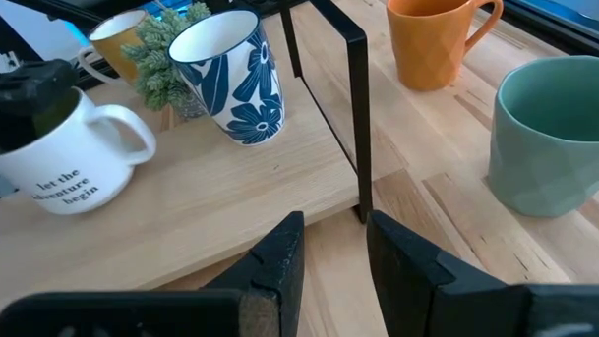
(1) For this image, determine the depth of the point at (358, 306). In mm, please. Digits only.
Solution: 247
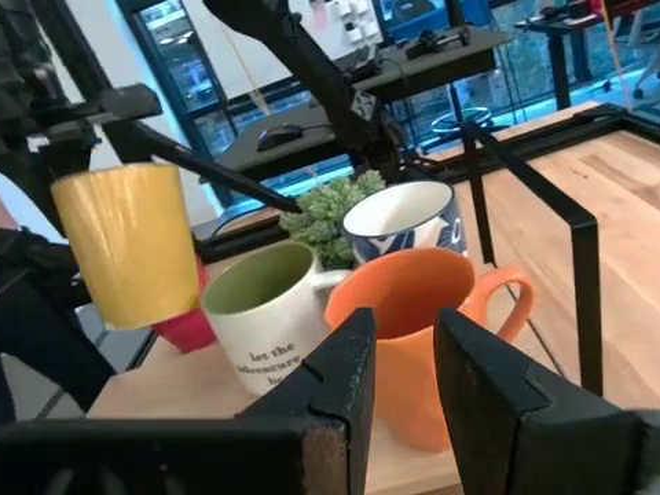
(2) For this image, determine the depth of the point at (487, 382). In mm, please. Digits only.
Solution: 68
